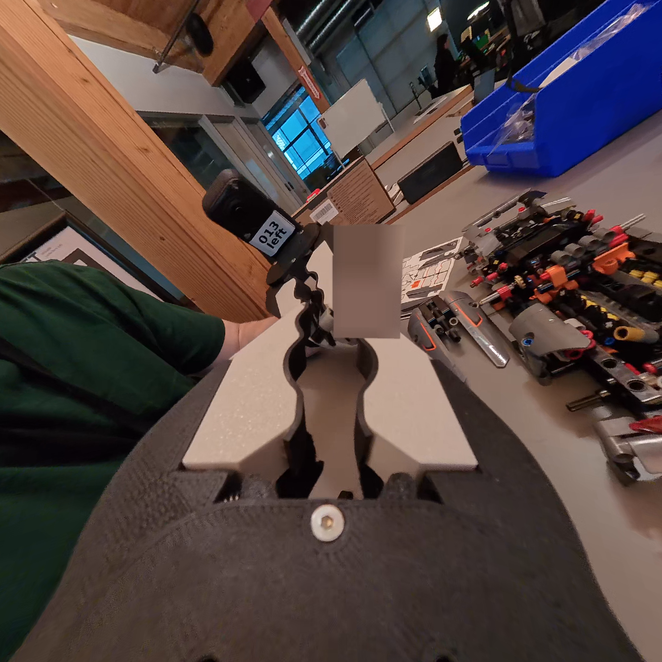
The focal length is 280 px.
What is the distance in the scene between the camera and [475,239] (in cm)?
26.6

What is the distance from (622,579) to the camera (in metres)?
0.114

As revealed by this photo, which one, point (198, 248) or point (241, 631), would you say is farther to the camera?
point (198, 248)

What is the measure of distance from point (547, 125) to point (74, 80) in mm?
833

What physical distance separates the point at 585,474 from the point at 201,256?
2.421 feet

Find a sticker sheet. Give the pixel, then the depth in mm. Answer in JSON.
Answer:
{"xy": [426, 272], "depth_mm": 394}

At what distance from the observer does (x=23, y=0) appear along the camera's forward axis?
533 mm

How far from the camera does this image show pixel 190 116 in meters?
3.521

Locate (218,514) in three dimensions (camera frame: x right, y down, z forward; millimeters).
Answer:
(-20, 33, 50)

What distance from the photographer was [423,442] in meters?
0.068

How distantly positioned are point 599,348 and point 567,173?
314 mm

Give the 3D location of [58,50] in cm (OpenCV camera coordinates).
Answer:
(-54.0, -55.6, 55.1)

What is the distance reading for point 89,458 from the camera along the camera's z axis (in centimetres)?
26.5

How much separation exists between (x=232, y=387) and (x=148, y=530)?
3.7 cm

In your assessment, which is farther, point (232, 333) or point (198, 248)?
point (198, 248)

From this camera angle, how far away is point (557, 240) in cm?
21.7

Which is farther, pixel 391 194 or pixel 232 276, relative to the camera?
pixel 391 194

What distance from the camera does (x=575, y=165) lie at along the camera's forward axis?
13.62 inches
